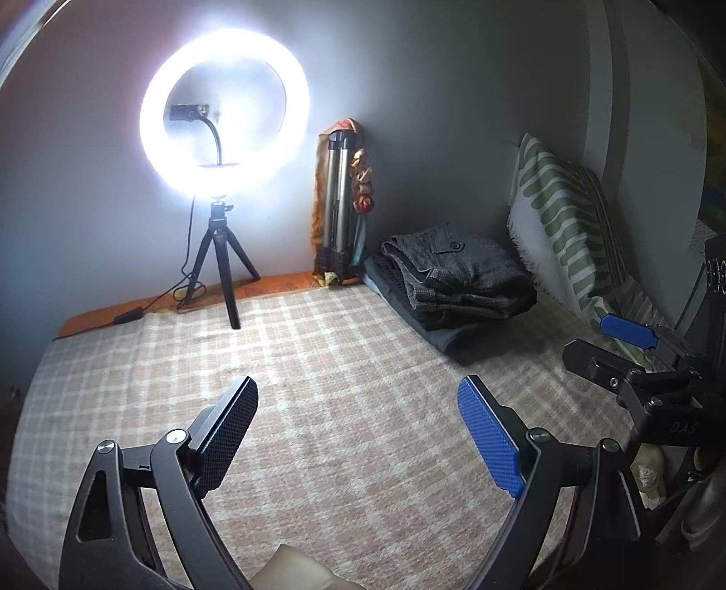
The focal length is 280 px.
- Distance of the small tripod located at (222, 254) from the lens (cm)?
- about 41 centimeters
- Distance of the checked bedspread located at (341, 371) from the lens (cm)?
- about 37 centimeters
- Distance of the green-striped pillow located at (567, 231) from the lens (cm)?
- about 58 centimeters
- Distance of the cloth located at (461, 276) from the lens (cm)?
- about 40 centimeters
